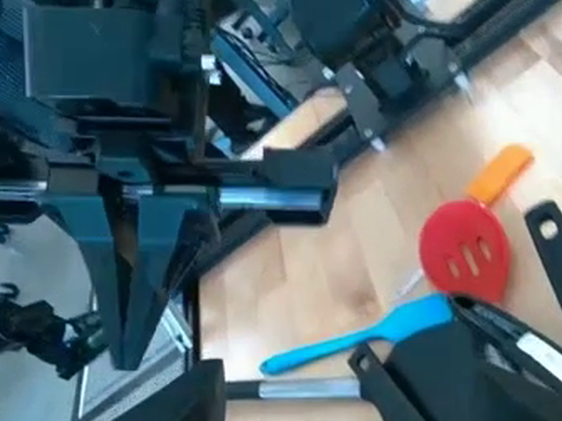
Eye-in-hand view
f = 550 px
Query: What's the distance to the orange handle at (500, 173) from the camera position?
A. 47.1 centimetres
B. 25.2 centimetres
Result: A
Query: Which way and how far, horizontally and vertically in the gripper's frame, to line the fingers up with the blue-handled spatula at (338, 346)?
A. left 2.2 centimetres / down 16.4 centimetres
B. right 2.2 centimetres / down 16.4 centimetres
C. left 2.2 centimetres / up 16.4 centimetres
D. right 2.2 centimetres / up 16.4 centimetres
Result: B
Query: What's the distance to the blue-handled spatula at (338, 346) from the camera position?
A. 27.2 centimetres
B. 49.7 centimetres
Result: B
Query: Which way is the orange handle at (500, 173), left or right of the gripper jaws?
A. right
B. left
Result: A
